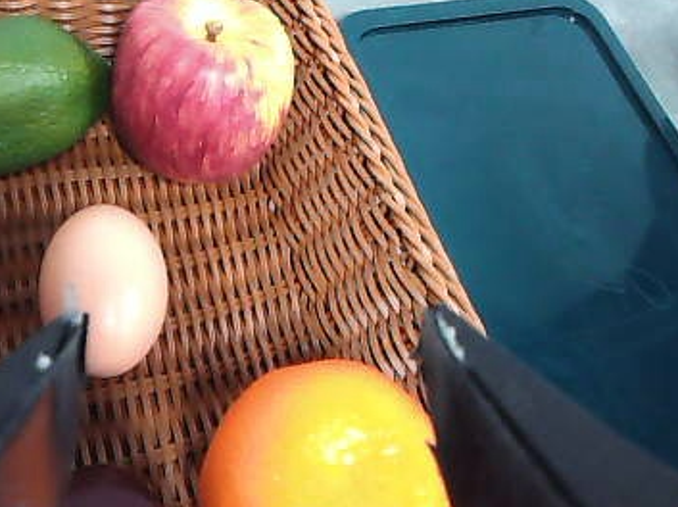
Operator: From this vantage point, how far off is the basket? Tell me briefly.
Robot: Depth: 349 mm.
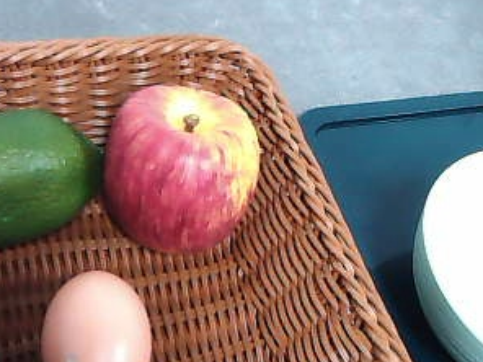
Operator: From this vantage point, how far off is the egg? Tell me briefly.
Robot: Depth: 290 mm.
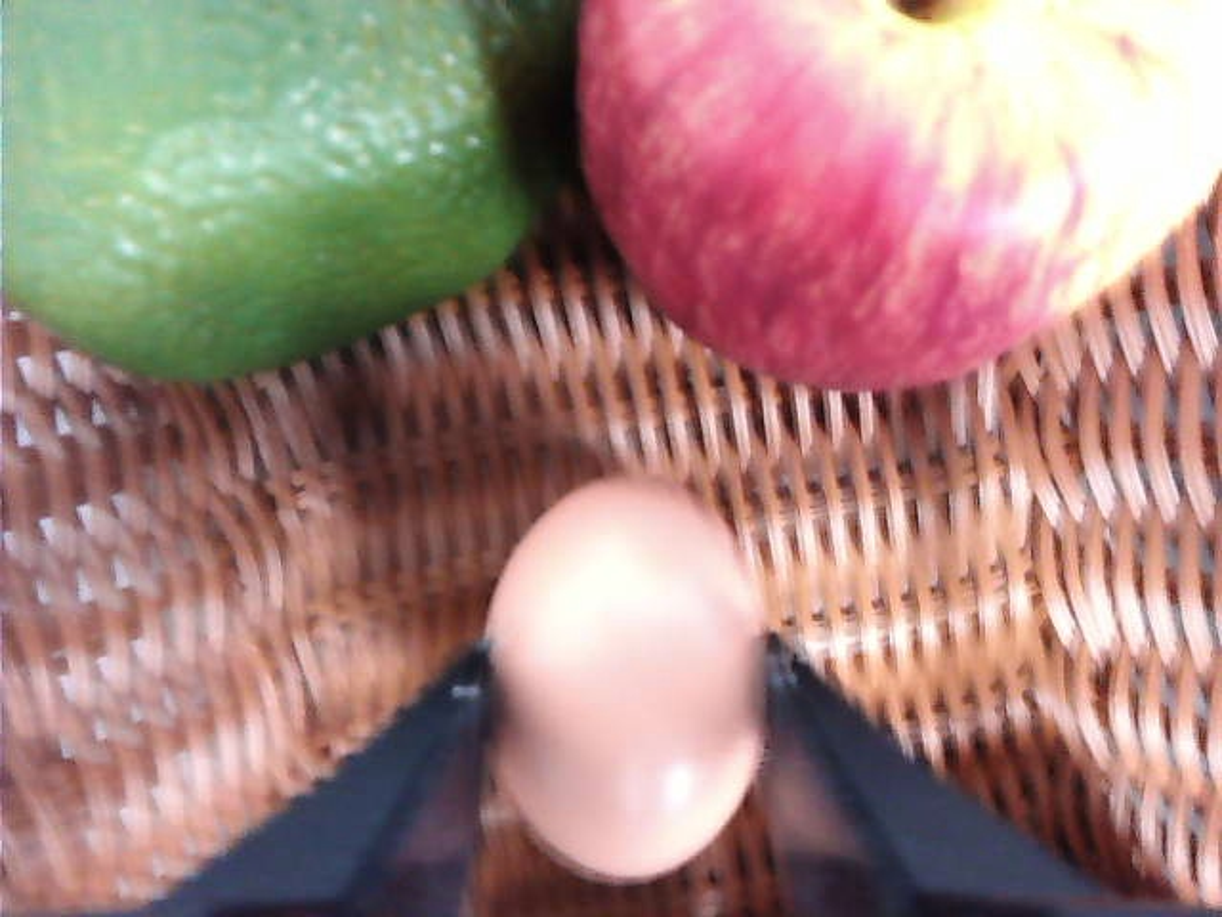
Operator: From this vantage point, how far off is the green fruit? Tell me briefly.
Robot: Depth: 94 mm.
